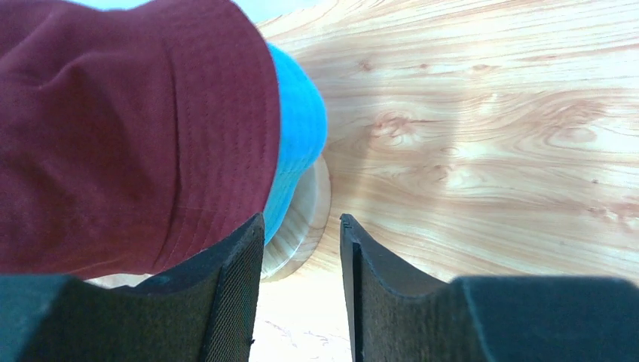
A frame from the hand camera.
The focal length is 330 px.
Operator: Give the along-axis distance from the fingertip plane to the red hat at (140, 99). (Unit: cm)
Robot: ~3.3 cm
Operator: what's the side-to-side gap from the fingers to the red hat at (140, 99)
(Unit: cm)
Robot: 7.0 cm left
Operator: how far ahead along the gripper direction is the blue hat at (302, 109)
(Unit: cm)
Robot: ~7.0 cm
